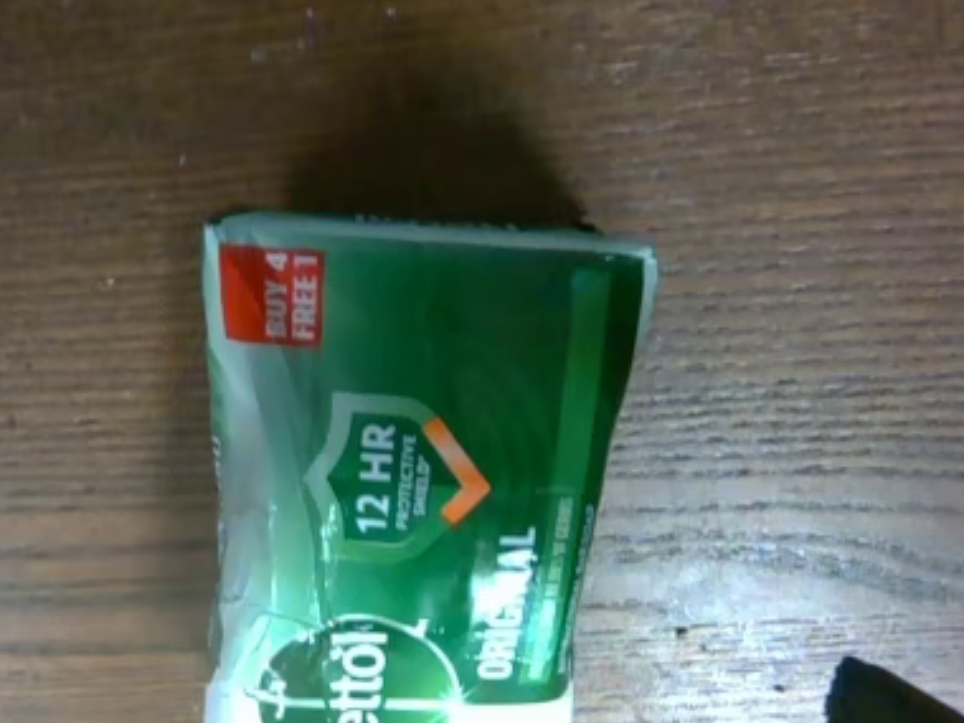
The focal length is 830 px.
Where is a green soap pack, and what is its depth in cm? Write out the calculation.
Position in the image: (419, 346)
Opposite edges: (221, 512), (594, 512)
Size in the image = 594 - 221 = 373 px
Actual size: about 4.8 cm
Depth = focal length * actual size / size in the image = 830 * 4.8 / 373 = 10.7 cm
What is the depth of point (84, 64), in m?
0.12
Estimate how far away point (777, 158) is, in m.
0.12
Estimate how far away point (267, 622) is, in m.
0.11
